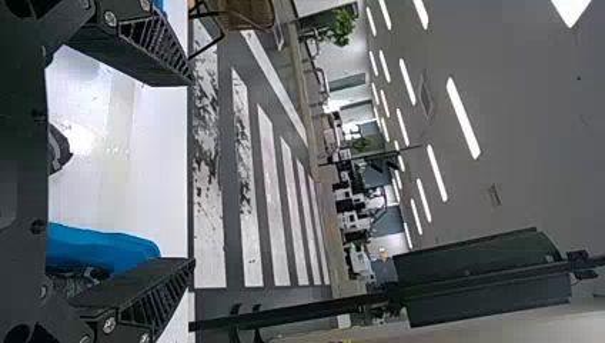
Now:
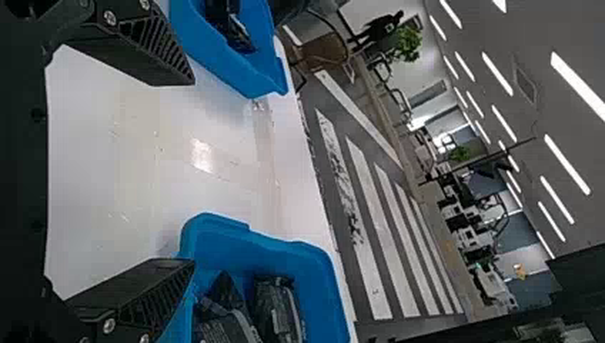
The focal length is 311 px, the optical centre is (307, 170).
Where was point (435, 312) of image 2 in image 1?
[305, 282]
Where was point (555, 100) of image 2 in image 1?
[443, 119]
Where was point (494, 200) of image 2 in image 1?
[379, 191]
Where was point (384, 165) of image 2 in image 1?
[290, 140]
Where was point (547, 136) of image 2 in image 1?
[429, 146]
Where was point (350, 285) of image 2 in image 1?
[227, 252]
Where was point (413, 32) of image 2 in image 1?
[348, 17]
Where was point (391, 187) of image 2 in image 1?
[292, 163]
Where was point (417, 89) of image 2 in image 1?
[340, 74]
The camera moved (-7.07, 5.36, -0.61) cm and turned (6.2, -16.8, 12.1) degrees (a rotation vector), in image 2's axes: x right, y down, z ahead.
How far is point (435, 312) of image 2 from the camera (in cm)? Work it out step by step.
Same point in image 1: (305, 282)
Lens distortion: small
With the camera's turn undone = (305, 282) rotated by (-6.2, 16.8, -12.1) degrees = (431, 317)
Parallax in y = 317 − 312 = 5 px, too small to triangulate
Depth by eye ≈ 399.6 cm
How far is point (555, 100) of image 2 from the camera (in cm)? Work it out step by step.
Same point in image 1: (443, 119)
Lens distortion: small
With the camera's turn undone = (443, 119) rotated by (-6.2, 16.8, -12.1) degrees = (553, 104)
Parallax in y = 104 − 100 = 4 px, too small to triangulate
Depth by eye ≈ 465.8 cm
